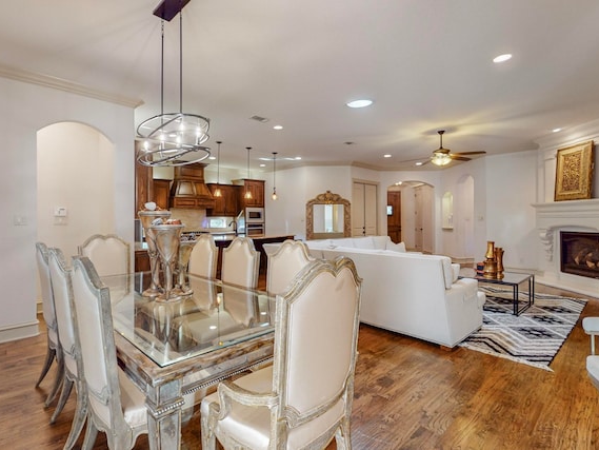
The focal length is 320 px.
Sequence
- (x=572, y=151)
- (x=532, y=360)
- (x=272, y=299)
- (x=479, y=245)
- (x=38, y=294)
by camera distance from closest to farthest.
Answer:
(x=272, y=299)
(x=532, y=360)
(x=38, y=294)
(x=572, y=151)
(x=479, y=245)

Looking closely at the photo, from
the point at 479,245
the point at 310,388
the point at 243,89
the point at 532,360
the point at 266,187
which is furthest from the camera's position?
the point at 266,187

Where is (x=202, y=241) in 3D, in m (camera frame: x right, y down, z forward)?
(-1.02, 0.18, 3.32)

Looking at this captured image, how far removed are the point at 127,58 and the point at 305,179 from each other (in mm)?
5730

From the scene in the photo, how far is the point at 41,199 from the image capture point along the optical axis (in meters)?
4.01

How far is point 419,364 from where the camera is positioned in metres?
2.74

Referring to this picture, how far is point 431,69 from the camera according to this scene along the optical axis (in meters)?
2.98

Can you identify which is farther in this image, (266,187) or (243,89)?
(266,187)

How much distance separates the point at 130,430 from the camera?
1311 millimetres

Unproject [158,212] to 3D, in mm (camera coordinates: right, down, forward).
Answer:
(-1081, -97, 2402)

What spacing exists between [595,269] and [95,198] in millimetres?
7733

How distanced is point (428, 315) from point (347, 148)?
410 centimetres

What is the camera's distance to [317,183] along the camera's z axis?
816 cm

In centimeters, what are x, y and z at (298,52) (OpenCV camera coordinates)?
(-1, -144, 264)

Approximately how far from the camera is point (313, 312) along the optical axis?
3.61 feet

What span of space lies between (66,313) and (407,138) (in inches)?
214

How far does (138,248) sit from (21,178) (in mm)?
1631

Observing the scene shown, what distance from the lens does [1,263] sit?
3.02 m

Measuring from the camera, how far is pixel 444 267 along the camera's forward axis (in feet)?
9.75

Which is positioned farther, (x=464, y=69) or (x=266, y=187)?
(x=266, y=187)

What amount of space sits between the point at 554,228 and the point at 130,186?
6919mm

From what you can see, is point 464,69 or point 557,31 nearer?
point 557,31

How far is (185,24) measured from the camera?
88.6 inches
